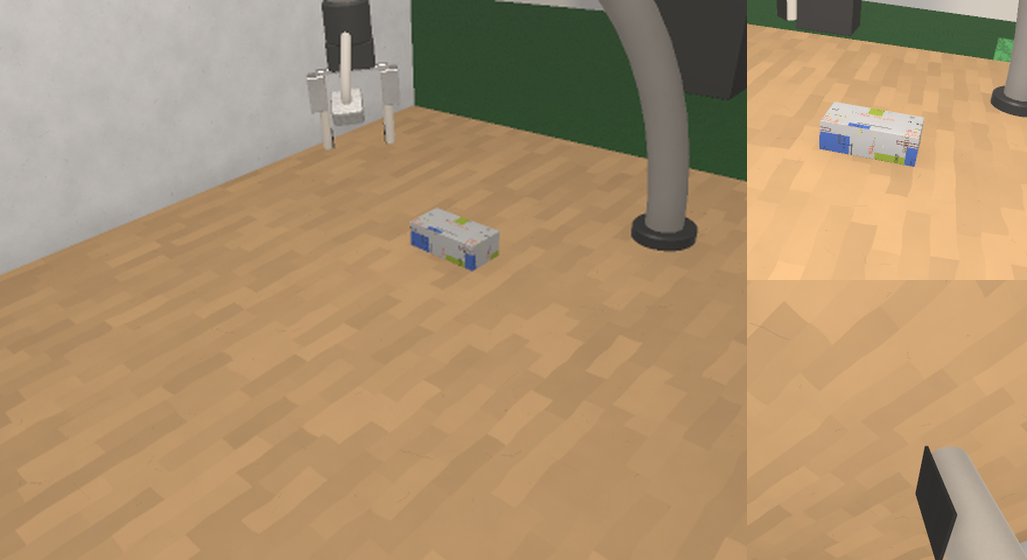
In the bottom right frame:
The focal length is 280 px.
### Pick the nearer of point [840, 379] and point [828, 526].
point [840, 379]

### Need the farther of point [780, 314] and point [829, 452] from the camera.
point [829, 452]

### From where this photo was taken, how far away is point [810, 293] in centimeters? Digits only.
19.6

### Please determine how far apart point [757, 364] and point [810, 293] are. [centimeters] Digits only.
7.7

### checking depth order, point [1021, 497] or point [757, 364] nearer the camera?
point [757, 364]

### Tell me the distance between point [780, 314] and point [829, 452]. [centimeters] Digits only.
14.9

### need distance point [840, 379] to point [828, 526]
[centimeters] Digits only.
21.2

